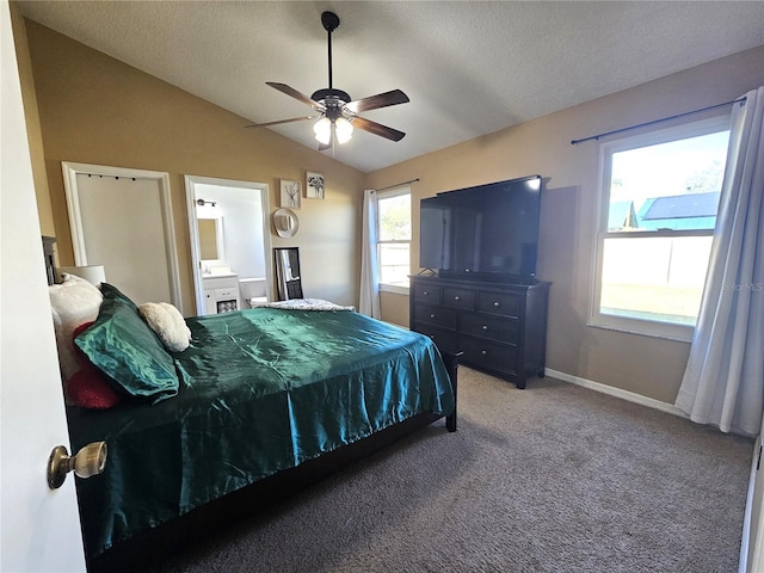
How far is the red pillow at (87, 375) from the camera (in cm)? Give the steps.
Edge pixels: (78, 326), (109, 408)
Actual size ≈ 33.6 cm
Size in the image = sqrt((109 - 78)^2 + (408 - 326)^2) = 88 px
Focal length ≈ 320 px
Depth = focal length * actual size / size in the image = 320 * 33.6 / 88 = 122.2 cm
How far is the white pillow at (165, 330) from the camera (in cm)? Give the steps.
Edge pixels: (145, 302), (183, 351)
Actual size ≈ 36.1 cm
Size in the image = sqrt((183 - 145)^2 + (351 - 302)^2) = 62 px
Depth = focal length * actual size / size in the image = 320 * 36.1 / 62 = 186.3 cm
